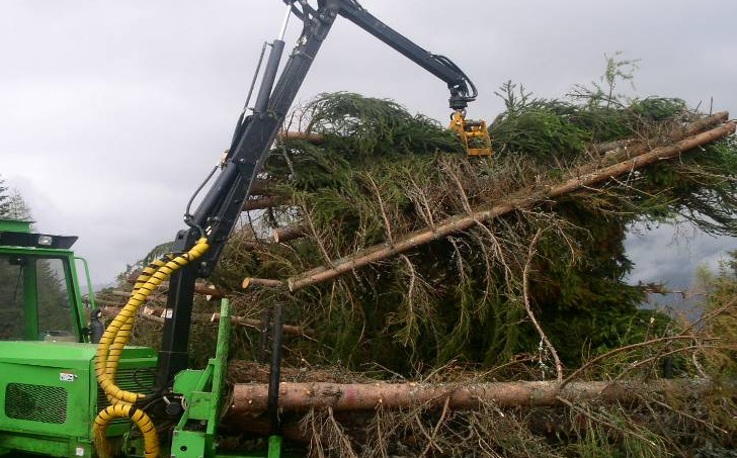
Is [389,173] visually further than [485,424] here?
Yes

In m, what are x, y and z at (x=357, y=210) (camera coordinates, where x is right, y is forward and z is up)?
(-0.09, 6.70, 0.16)

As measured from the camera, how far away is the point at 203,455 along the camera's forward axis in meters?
5.50

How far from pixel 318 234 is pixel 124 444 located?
2241mm

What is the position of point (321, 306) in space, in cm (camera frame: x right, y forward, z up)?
(-39, 656, -64)

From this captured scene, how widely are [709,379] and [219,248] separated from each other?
3603mm

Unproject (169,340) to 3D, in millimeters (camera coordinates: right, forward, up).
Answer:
(-1476, 5865, -824)

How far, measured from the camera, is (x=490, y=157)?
285 inches

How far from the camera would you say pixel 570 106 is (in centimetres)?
768

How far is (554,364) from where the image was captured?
238 inches

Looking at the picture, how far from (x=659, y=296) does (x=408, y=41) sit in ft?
10.9

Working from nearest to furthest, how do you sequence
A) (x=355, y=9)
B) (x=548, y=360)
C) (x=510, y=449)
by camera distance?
(x=510, y=449) < (x=548, y=360) < (x=355, y=9)

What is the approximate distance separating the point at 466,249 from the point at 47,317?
366 centimetres

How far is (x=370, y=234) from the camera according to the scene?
6.60 metres

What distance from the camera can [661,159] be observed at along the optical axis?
686cm

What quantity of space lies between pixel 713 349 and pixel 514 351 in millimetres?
1671

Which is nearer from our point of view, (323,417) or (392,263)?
(323,417)

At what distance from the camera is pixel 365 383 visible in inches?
219

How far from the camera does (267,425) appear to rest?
5.65 metres

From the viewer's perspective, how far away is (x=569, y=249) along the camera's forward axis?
20.9ft

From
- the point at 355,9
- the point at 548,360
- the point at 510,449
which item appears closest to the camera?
the point at 510,449

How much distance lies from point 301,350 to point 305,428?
1103 millimetres

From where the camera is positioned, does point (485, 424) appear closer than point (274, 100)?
Yes
